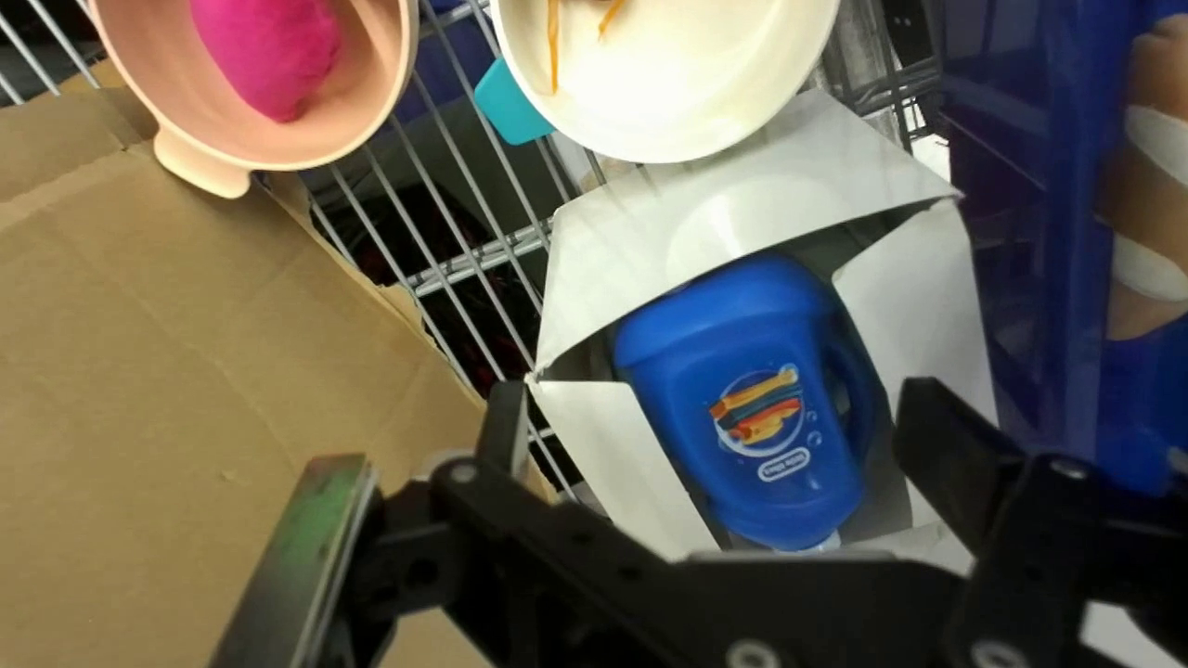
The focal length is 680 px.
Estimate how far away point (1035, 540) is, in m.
0.09
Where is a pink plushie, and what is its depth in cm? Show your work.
Location: (270, 38)
Opposite edges: (215, 61), (335, 61)
Size in the image = 335 − 215 = 120 px
Actual size ≈ 4.7 cm
Depth = focal length × actual size ÷ size in the image = 680 × 4.7 ÷ 120 = 26.6 cm
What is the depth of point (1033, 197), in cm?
22.6
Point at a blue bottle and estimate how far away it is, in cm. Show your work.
Location: (731, 349)
Opposite edges: (693, 281), (840, 523)
Size in the image = √((840 − 693)² + (523 − 281)²) = 283 px
Actual size ≈ 9.5 cm
Depth = focal length × actual size ÷ size in the image = 680 × 9.5 ÷ 283 = 22.8 cm
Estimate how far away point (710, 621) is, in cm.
7.4
